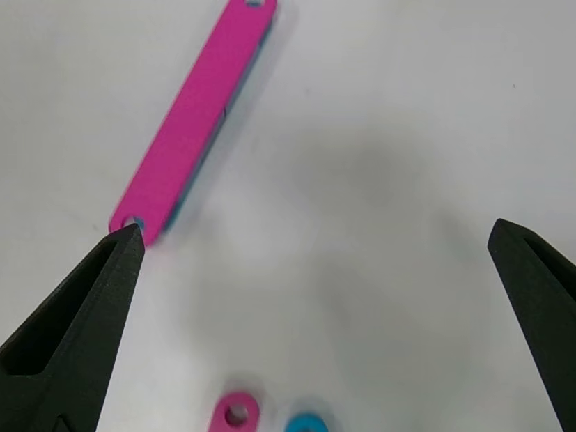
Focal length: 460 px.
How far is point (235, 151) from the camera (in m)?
0.197
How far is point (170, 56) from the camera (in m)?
0.204
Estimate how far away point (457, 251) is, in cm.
19.2
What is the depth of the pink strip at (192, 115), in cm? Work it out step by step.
Actual span ≈ 2.0 cm
Edges: (173, 104), (214, 127)
Span in pixels = √((214 - 173)² + (127 - 104)²) = 47 px
Depth = focal length × actual span / span in pixels = 460 × 2.0 / 47 = 19.6 cm
